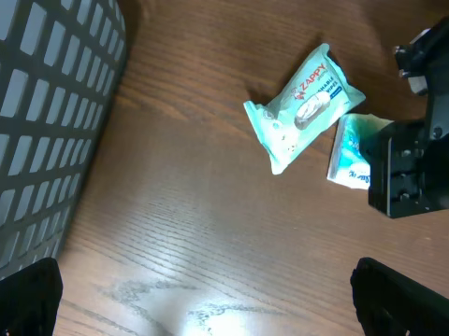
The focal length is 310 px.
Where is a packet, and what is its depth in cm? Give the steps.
Position in the image: (318, 97)
Endpoints: (259, 141), (344, 75)
Apparent span = sqrt((344 - 259)^2 + (141 - 75)^2) = 108 px
Physical span: about 10.5 cm
Depth = focal length * physical span / apparent span = 310 * 10.5 / 108 = 30.1 cm
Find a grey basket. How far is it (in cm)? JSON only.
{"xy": [12, 62], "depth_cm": 15.7}
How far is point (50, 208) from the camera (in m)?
0.28
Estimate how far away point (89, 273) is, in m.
0.36
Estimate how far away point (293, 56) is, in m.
0.34
